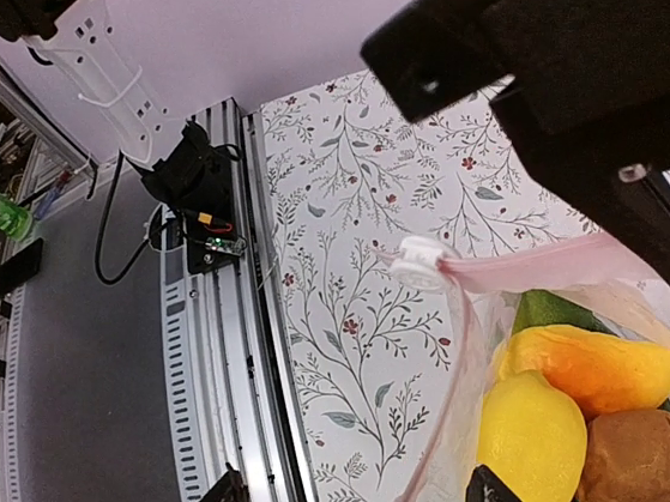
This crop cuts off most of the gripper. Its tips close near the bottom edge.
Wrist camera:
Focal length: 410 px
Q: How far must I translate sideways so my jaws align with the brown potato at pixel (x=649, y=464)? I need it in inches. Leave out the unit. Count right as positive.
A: +5.5
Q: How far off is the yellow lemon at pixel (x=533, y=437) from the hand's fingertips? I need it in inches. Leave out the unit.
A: 4.1
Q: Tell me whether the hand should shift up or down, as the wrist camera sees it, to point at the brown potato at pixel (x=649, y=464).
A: down
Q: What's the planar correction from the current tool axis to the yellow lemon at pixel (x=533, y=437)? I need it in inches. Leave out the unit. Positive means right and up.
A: [+3.1, -1.7]
